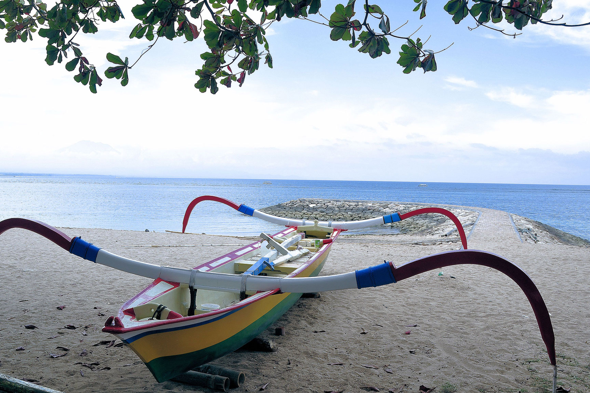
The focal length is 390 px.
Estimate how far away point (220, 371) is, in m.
2.957
